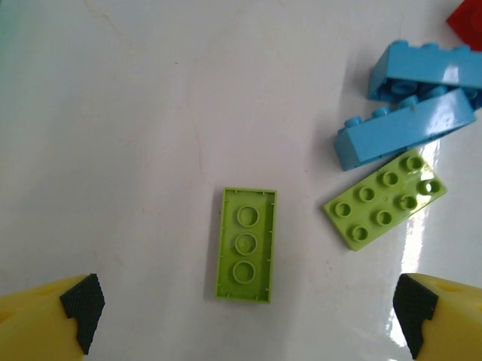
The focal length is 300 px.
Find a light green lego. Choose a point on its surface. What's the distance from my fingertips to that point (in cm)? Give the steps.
Where the fingertips would meet: at (246, 290), depth ≈ 9.4 cm
Light green lego: at (405, 184), depth ≈ 16.8 cm
Ahead = object depth − fingertip depth = 16.8 − 9.4 = 7.4 cm
Right of the fingertips ≈ 9.2 cm
Down from the fingertips ≈ -3.2 cm
Total distance = √(ahead² + right² + down²) = √(7.4² + 9.2² + (-3.2)²) = 12.2 cm
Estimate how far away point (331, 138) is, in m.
0.18
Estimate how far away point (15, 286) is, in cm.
19.3
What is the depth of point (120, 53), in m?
0.21
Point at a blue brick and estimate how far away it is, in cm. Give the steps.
Location: (419, 122)
Edge pixels: (396, 109), (410, 147)
Apparent span = √((410 − 396)² + (147 − 109)²) = 40 px
Real span ≈ 2.1 cm
Distance = focal length × real span ÷ apparent span = 300 × 2.1 ÷ 40 = 15.8 cm
